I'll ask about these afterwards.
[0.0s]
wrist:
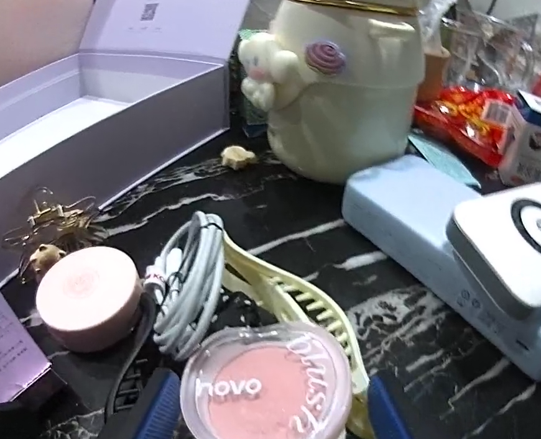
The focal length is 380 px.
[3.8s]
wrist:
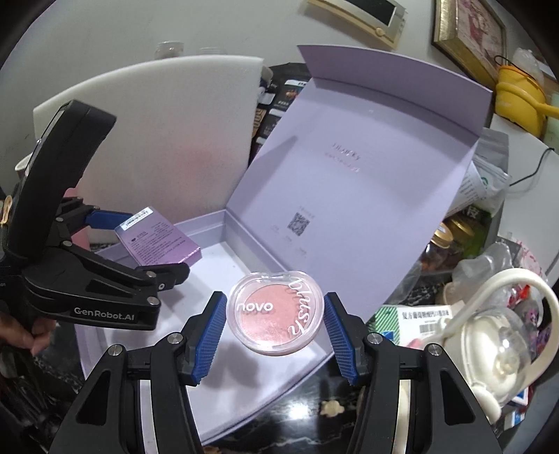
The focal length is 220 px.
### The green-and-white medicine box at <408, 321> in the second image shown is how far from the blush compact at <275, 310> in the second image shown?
About 0.140 meters

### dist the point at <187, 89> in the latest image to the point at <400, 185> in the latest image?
About 0.231 meters

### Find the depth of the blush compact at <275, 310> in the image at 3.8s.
About 0.111 meters

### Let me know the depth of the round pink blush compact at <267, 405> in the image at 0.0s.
About 0.107 meters

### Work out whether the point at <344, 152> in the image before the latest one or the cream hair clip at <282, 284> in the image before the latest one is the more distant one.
The point at <344, 152> in the image before the latest one

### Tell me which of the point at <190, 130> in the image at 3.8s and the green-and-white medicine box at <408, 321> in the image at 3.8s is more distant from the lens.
The point at <190, 130> in the image at 3.8s

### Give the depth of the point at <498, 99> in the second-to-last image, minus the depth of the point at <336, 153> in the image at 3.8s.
0.097 meters

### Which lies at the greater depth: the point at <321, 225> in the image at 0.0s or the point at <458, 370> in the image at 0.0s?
The point at <321, 225> in the image at 0.0s

